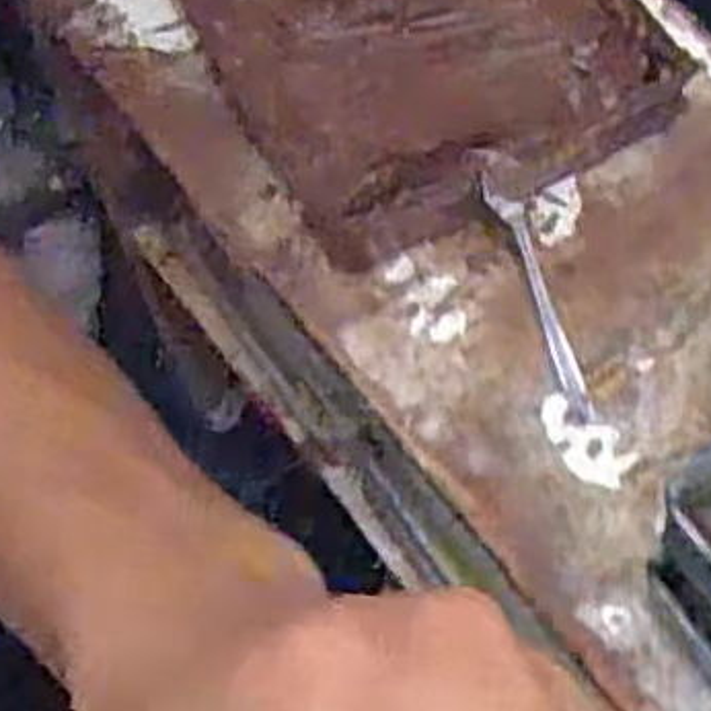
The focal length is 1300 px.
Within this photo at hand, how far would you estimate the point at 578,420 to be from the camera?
0.802m

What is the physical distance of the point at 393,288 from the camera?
85.3 cm

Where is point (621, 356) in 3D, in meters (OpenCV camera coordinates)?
(0.171, 0.000, 0.830)

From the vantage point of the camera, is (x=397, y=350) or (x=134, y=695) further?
(x=397, y=350)

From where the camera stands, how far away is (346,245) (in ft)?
2.919

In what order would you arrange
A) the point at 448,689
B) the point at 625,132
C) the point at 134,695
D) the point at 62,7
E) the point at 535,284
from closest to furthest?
the point at 448,689
the point at 134,695
the point at 535,284
the point at 625,132
the point at 62,7

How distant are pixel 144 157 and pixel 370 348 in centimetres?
23.0

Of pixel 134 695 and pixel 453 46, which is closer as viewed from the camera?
pixel 134 695

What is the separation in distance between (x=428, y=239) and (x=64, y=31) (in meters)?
0.341

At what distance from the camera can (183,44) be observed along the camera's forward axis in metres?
0.967

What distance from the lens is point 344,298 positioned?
862mm

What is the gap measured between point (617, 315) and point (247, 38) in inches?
13.70

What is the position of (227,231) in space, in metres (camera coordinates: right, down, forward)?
(-0.089, -0.088, 0.911)

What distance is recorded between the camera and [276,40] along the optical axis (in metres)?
0.951

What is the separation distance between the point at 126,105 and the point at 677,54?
40.4 cm

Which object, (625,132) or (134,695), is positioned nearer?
(134,695)

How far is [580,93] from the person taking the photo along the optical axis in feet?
2.961

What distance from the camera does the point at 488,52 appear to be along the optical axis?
0.913 meters

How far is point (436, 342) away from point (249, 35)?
0.291 metres

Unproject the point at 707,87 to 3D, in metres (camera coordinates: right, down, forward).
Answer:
(0.251, -0.190, 0.895)

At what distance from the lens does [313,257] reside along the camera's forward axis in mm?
883

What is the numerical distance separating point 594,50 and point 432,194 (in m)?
0.157

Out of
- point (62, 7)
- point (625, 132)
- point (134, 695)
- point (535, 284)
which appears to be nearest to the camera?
point (134, 695)
